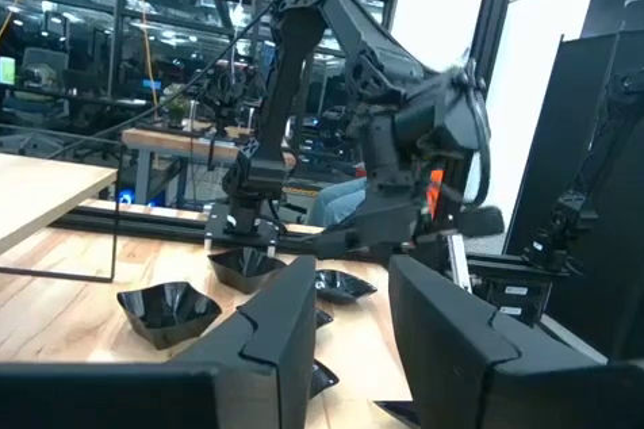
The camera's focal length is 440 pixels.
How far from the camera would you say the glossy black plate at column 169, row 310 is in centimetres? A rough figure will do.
50 cm
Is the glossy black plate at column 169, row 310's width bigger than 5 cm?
yes
